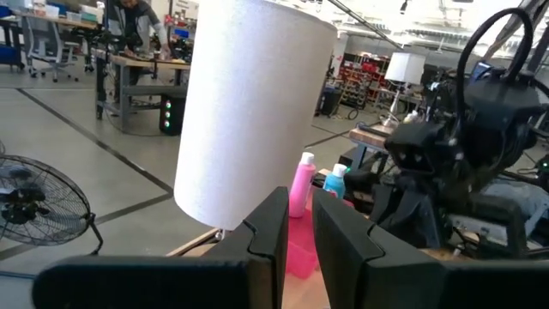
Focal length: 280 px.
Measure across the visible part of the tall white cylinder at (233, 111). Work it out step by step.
Physical size: about 13.8 cm
Edge pixels: (187, 98), (305, 132)
Size in the image = sqrt((305 - 187)^2 + (132 - 98)^2) = 123 px
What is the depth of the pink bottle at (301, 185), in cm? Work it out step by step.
Physical size: about 16.7 cm
Edge pixels: (293, 216), (310, 152)
Size in the image = sqrt((310 - 293)^2 + (216 - 152)^2) = 66 px
Distance = focal length * physical size / size in the image = 280 * 16.7 / 66 = 70.8 cm
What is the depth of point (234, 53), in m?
0.263
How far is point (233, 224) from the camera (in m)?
0.320
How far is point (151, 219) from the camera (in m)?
2.039
